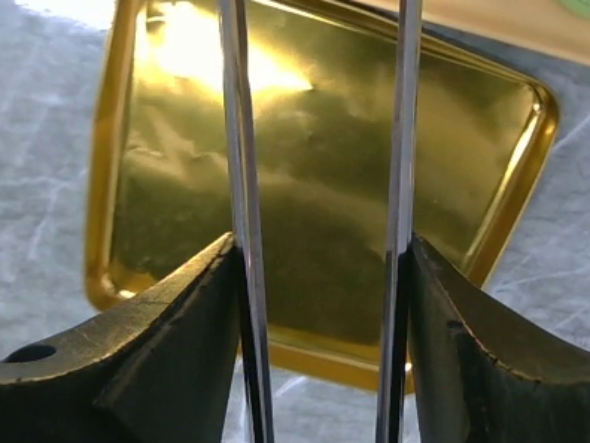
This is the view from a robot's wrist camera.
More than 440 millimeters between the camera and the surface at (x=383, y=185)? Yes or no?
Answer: no
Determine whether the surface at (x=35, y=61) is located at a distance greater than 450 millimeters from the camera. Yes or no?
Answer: no
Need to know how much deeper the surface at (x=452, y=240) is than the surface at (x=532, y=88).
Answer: 43 millimeters
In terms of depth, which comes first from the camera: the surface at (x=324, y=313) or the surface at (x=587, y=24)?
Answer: the surface at (x=587, y=24)
